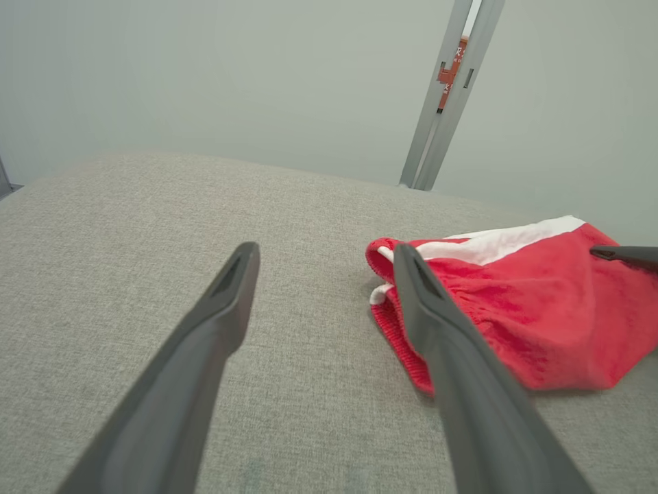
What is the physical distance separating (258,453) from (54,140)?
0.905 m

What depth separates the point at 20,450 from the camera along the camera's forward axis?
151mm

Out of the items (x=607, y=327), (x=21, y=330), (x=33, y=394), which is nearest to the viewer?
(x=33, y=394)

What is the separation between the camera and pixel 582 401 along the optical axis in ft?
0.733

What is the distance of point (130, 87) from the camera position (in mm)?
668

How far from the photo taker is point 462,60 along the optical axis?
624 millimetres

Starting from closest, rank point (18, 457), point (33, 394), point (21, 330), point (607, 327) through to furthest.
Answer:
1. point (18, 457)
2. point (33, 394)
3. point (21, 330)
4. point (607, 327)

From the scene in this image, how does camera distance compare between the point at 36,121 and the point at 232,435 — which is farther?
the point at 36,121

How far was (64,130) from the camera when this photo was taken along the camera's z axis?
0.721m

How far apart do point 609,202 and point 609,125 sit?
0.190 meters

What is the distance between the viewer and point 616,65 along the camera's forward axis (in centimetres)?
61.7

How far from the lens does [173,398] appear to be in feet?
0.201

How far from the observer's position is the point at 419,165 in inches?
29.66

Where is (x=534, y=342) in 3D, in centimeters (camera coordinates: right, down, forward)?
(12.1, 5.6, 20.1)

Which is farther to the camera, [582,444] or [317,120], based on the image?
[317,120]

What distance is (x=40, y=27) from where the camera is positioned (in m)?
0.600

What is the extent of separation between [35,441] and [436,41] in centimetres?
74.8

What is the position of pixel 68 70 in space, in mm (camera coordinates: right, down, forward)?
(-547, -371, 648)

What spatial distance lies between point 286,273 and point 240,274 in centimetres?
17.8

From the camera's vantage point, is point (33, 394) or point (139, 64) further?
point (139, 64)

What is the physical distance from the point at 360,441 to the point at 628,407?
19.0 cm

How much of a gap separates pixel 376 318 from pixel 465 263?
0.263ft

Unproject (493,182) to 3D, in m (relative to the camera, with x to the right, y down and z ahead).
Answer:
(0.374, -0.146, 0.763)
